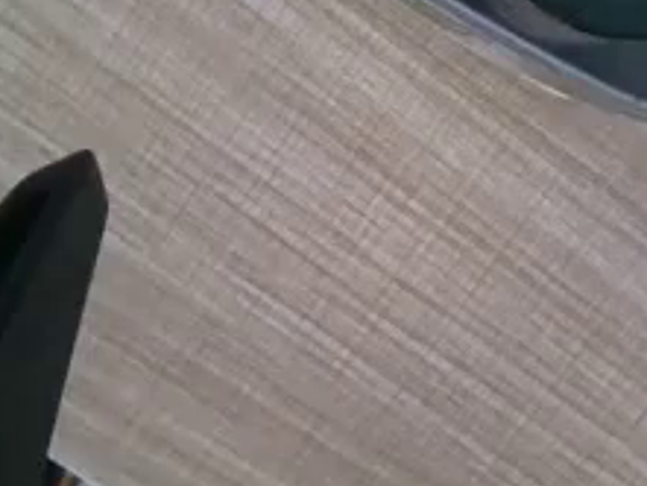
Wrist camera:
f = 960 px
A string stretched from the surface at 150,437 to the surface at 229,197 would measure 66 mm.
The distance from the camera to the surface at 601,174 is 227 mm.
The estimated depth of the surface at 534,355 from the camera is 237 mm.
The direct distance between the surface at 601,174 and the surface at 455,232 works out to 38 mm.
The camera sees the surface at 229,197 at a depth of 232 mm.
